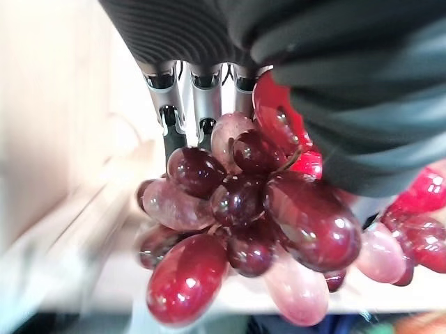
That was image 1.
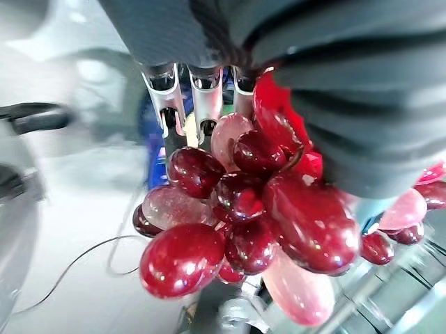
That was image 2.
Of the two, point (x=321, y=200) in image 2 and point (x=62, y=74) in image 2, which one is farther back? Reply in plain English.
Point (x=62, y=74) in image 2, it's more distant.
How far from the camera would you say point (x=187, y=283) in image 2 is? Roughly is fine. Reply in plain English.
83 mm or so.
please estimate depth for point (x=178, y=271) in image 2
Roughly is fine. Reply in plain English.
I'd say 83 mm.
